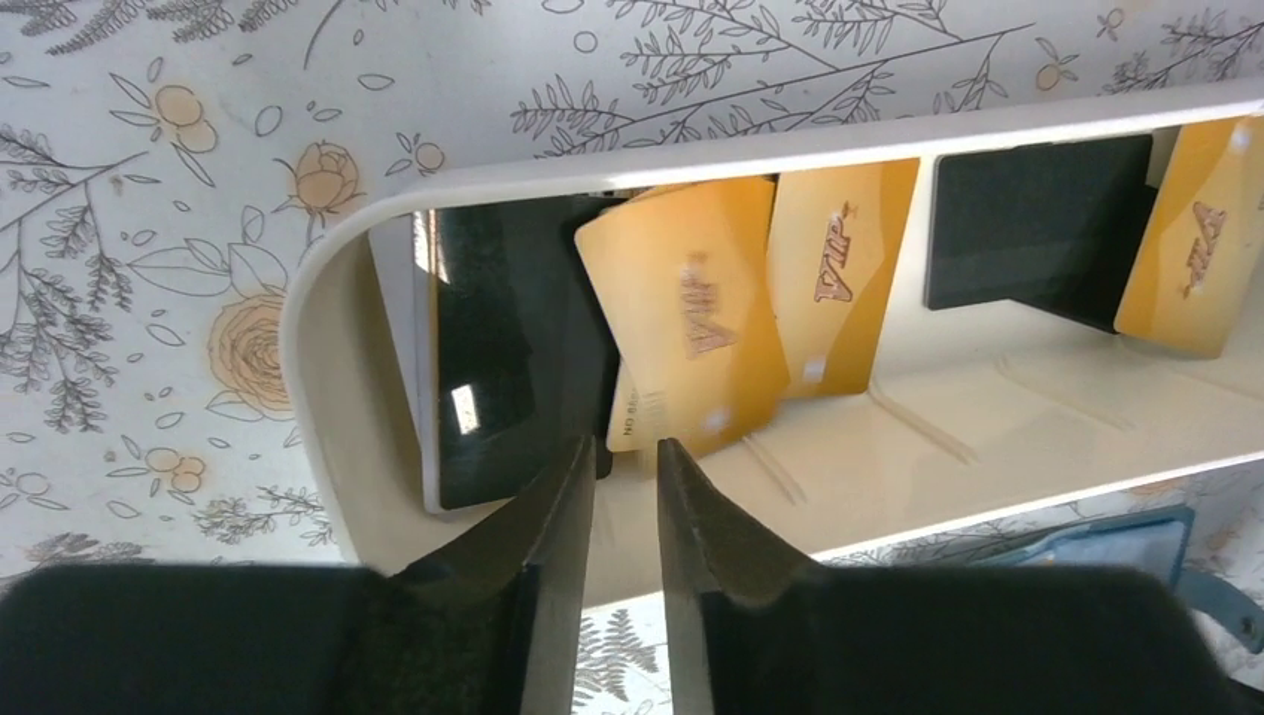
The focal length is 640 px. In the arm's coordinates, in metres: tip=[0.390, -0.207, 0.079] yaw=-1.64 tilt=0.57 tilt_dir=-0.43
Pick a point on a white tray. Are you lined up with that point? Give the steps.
White tray: pixel (1024, 413)
Where the gripper would land: (598, 386)
Offset right in the picture ≈ 0.142 m
Offset up in the picture ≈ -0.017 m
Picture right, in the arm's axes = (cos(yaw), sin(yaw)) = (cos(-1.64), sin(-1.64)) = (-0.069, -0.998)
Picture up, in the arm's axes = (-sin(yaw), cos(yaw)) = (0.998, -0.069)
Move = offset right × picture right + offset up × picture up = 0.142 × (-0.069, -0.998) + (-0.017) × (0.998, -0.069) = (-0.027, -0.141) m
Target = tip + move = (0.390, -0.207) + (-0.027, -0.141) = (0.363, -0.348) m
Length of the move = √((-0.027)² + (-0.141)²) = 0.144 m
Lined up (within 0.02 m)? 0.144 ≥ 0.02, so no
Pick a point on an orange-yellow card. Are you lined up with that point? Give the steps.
Orange-yellow card: pixel (1205, 237)
Where the gripper would land: (598, 386)
Offset right in the picture ≈ 0.223 m
Offset up in the picture ≈ 0.036 m
Picture right, in the arm's axes = (cos(yaw), sin(yaw)) = (cos(-1.64), sin(-1.64)) = (-0.069, -0.998)
Picture up, in the arm's axes = (-sin(yaw), cos(yaw)) = (0.998, -0.069)
Move = offset right × picture right + offset up × picture up = 0.223 × (-0.069, -0.998) + 0.036 × (0.998, -0.069) = (0.021, -0.225) m
Target = tip + move = (0.390, -0.207) + (0.021, -0.225) = (0.411, -0.432) m
Length of the move = √(0.021² + (-0.225)²) = 0.226 m
Lined up (within 0.02 m)? 0.226 ≥ 0.02, so no
